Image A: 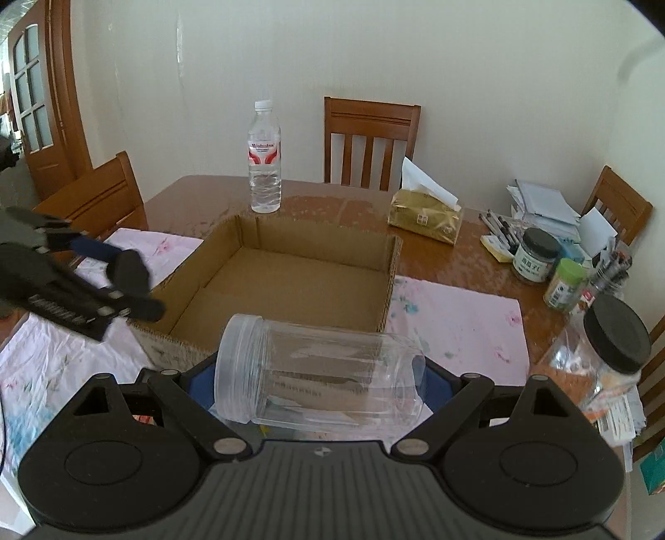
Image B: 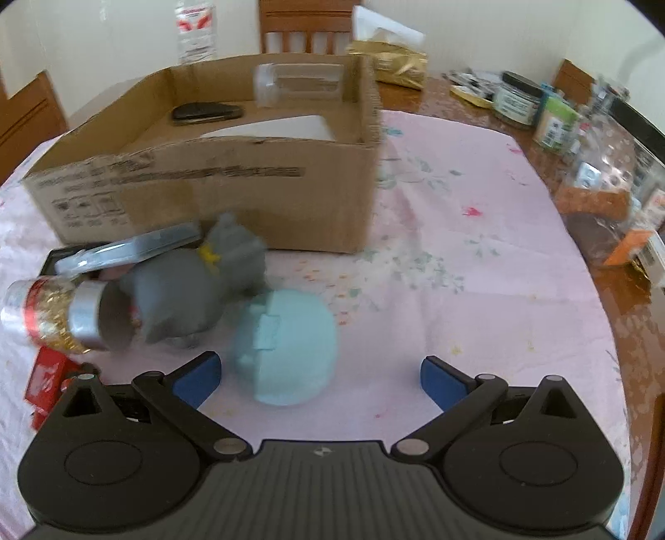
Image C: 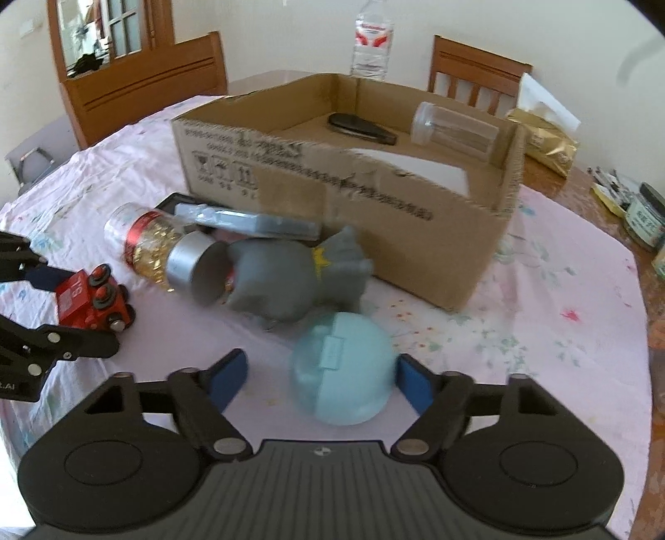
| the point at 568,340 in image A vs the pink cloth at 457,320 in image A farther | pink cloth at 457,320 in image A |
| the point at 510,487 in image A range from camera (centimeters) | 3.9 |
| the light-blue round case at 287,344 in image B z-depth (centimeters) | 13.4 |
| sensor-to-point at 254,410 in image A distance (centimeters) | 10.4 |
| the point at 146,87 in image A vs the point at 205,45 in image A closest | point at 205,45 in image A |
